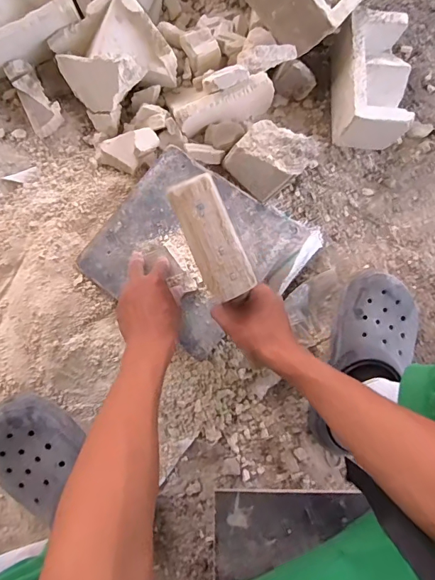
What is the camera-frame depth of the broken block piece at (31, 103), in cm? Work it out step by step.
Opposite edges: (17, 59), (53, 133)
Physical span parallel to the image plane ≈ 14.8 cm
Span in pixels = √((53 − 17)² + (133 − 59)²) = 82 px
Focal length ≈ 420 px
Depth = focal length × physical span ÷ span in pixels = 420 × 14.8 ÷ 82 = 75.8 cm
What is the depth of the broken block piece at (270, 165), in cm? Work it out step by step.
Opposite edges: (310, 137), (255, 197)
Physical span parallel to the image plane ≈ 13.7 cm
Span in pixels = √((310 − 255)² + (197 − 137)²) = 81 px
Depth = focal length × physical span ÷ span in pixels = 420 × 13.7 ÷ 81 = 71.0 cm
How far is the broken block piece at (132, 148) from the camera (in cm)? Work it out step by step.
Opposite edges: (99, 162), (159, 140)
Physical span parallel to the image plane ≈ 10.4 cm
Span in pixels = √((159 − 99)² + (162 − 140)²) = 64 px
Depth = focal length × physical span ÷ span in pixels = 420 × 10.4 ÷ 64 = 68.2 cm
